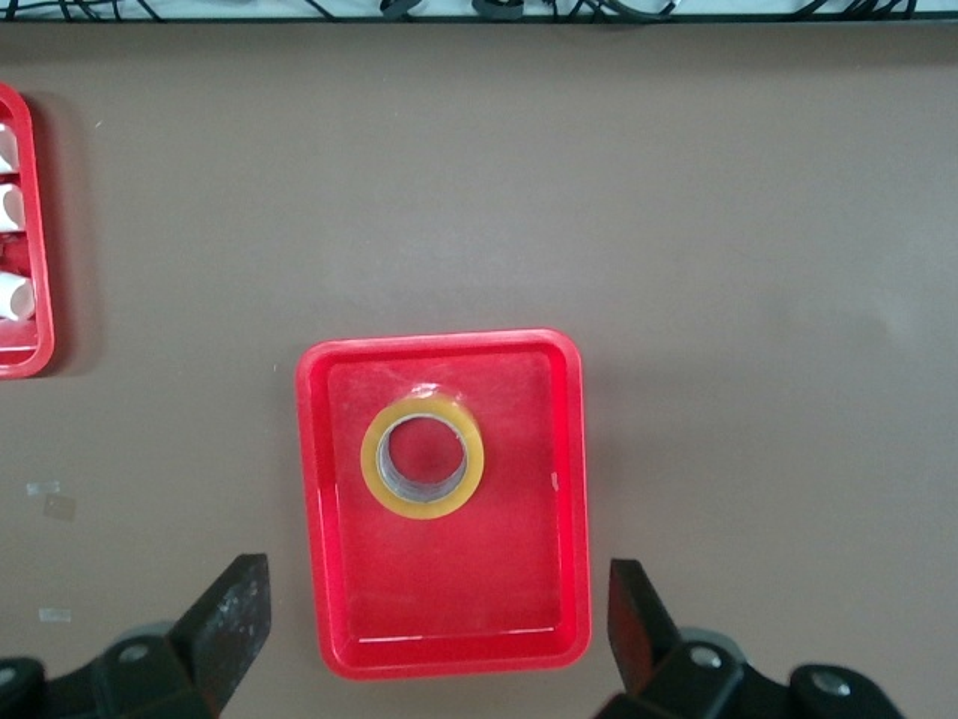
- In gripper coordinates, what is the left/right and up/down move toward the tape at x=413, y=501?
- Left 49 mm and down 108 mm
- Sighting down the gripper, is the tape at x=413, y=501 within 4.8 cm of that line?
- No
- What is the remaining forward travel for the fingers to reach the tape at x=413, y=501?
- 354 mm
